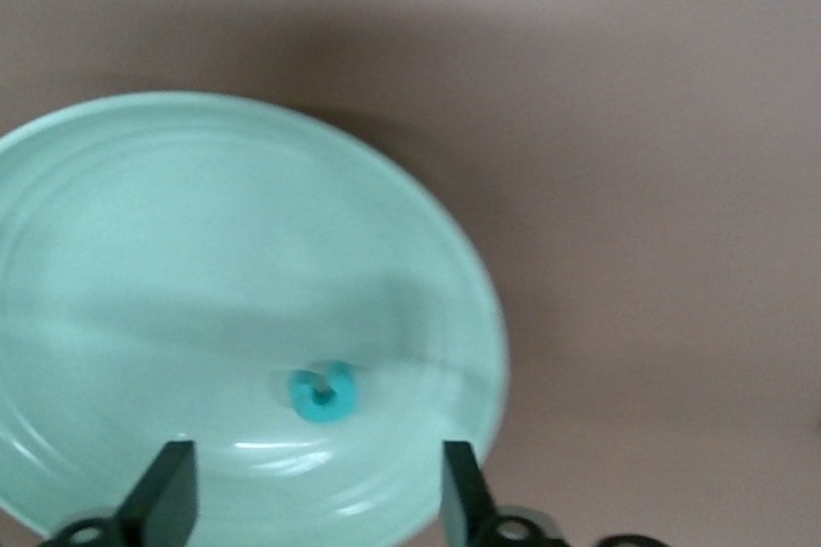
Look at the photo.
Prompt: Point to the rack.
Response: This photo doesn't show any rack.

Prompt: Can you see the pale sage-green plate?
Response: yes

